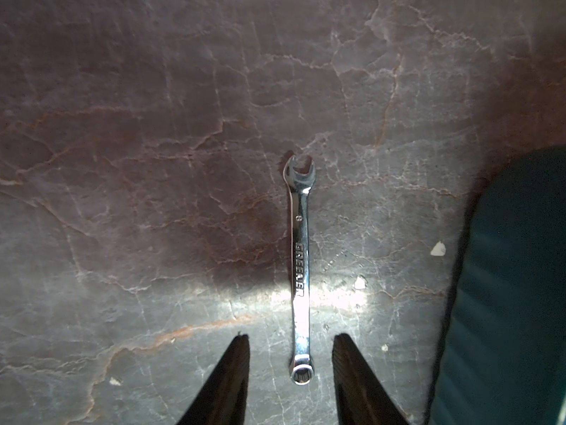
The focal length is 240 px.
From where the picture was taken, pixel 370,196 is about 4.9 in away.
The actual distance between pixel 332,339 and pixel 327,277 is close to 1.4 in.
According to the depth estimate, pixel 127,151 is 4.5 in from the camera.
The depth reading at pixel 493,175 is 5.0 in.
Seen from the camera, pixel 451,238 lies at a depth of 5.2 in.
